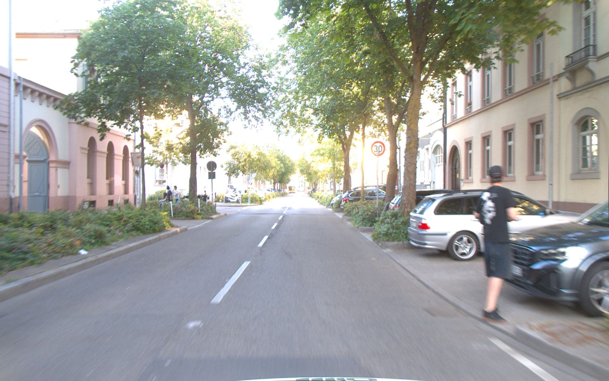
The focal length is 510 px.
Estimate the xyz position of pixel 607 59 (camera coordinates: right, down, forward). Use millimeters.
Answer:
(8567, -3506, 14721)

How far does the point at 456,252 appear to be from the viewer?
11003 millimetres

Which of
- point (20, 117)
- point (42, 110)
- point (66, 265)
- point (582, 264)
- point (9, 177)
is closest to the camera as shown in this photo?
point (582, 264)

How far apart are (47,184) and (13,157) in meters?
4.63

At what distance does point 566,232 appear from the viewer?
262 inches

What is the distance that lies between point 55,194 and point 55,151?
192 cm

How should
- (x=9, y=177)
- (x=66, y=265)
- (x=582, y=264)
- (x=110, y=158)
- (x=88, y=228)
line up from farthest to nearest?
(x=110, y=158), (x=9, y=177), (x=88, y=228), (x=66, y=265), (x=582, y=264)

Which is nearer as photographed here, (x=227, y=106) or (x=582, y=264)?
(x=582, y=264)

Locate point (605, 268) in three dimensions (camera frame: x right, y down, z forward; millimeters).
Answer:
(3513, 912, 6089)

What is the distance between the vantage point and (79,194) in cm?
2606

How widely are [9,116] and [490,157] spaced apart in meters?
20.8

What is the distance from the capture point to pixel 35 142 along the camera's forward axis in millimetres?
23981

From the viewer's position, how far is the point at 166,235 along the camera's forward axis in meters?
16.8

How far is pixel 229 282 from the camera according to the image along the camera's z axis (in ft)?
28.2

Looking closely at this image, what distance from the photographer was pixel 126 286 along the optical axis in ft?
28.2

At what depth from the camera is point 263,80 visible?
90.2 feet

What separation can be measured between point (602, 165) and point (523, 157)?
212 inches

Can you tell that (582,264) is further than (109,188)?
No

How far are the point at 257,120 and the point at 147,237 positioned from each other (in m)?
15.7

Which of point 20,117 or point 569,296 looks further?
point 20,117

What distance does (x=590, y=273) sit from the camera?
616cm

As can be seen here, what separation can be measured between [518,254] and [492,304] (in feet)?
2.96

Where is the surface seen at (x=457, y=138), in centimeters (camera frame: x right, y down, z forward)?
(837, -262, 2905)
